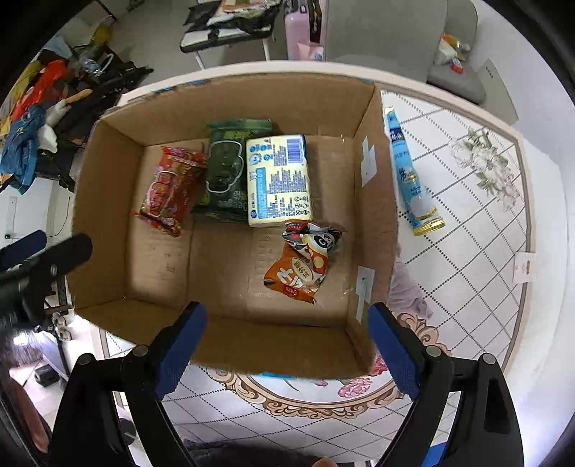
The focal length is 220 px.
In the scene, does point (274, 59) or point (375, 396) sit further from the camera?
point (274, 59)

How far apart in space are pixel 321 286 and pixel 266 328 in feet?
0.264

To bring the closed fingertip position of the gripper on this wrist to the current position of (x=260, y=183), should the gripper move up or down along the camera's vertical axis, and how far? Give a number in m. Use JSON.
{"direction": "up", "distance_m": 0.097}

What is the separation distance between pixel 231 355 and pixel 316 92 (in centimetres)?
25.5

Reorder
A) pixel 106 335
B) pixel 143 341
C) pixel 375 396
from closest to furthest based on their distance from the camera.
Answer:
pixel 143 341, pixel 375 396, pixel 106 335

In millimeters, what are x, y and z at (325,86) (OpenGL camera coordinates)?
(38, 148, -167)

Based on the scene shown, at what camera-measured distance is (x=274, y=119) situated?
0.230 metres

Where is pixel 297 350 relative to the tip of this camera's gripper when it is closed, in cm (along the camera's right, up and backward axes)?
(1.0, -6.2, -6.0)

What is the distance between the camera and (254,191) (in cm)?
21.6

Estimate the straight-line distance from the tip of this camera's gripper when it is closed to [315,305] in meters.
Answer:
0.134

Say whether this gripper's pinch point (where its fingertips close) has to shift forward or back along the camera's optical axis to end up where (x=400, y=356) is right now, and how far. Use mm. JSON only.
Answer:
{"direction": "back", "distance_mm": 58}

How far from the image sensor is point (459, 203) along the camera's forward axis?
0.811 ft

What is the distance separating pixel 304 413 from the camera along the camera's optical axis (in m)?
0.262

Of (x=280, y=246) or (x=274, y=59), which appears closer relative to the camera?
(x=280, y=246)

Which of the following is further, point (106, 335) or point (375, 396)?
point (106, 335)

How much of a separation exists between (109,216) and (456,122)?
0.563 m

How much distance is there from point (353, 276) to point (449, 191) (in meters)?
0.195

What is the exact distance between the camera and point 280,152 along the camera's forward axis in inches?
8.38

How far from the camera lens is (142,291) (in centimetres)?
27.2

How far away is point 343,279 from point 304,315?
0.206 feet

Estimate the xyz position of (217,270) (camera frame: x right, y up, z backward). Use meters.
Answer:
(-0.084, -0.033, -0.265)

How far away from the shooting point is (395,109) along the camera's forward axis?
0.843ft

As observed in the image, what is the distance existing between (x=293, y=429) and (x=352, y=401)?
10.6cm

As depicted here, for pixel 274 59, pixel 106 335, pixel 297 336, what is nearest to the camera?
pixel 297 336

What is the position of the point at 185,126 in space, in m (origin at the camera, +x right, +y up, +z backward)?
(-0.130, 0.152, -0.240)

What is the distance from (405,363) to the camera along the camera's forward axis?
2.62 inches

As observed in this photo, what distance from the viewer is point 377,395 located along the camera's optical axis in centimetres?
25.4
